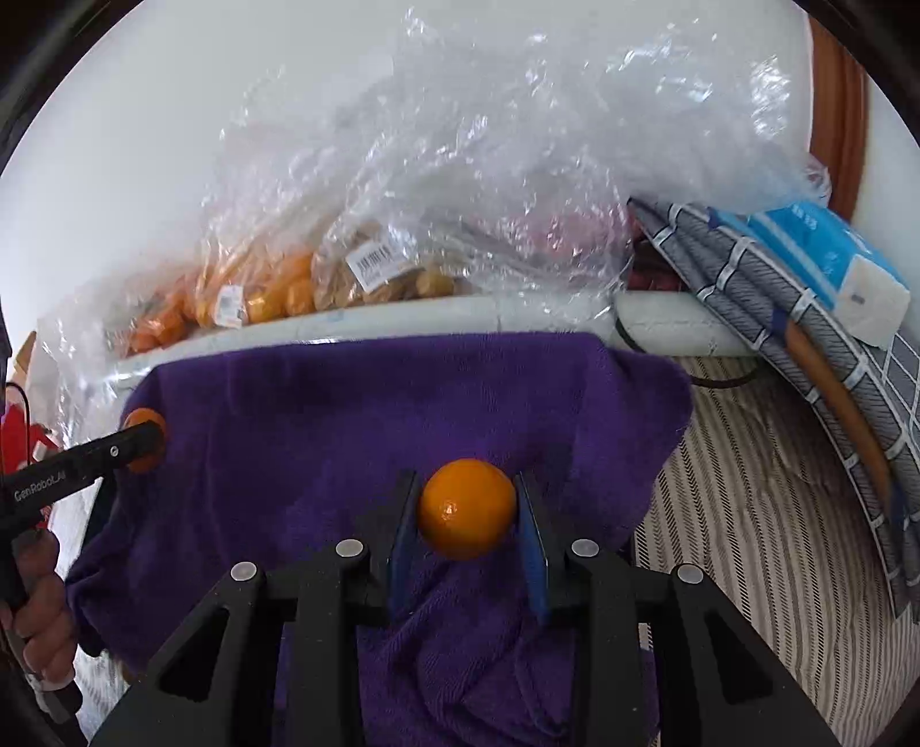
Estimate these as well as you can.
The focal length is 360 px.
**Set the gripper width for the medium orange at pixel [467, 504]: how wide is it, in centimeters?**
2.8

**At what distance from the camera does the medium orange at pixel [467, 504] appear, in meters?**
0.098

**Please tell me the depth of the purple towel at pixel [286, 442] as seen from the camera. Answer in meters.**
0.177

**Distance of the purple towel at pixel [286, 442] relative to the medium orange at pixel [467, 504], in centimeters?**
12.8

